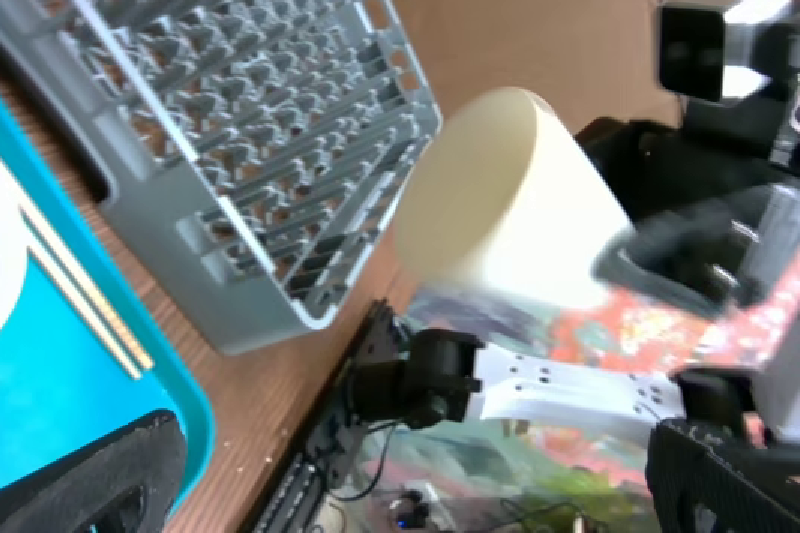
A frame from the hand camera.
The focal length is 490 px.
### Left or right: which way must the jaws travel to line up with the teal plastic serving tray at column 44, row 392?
Easy: left.

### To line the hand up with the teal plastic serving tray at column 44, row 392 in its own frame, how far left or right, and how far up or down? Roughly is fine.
Move the gripper 23 centimetres to the left and 13 centimetres down.

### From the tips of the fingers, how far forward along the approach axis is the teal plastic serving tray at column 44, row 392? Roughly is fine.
16 centimetres more.

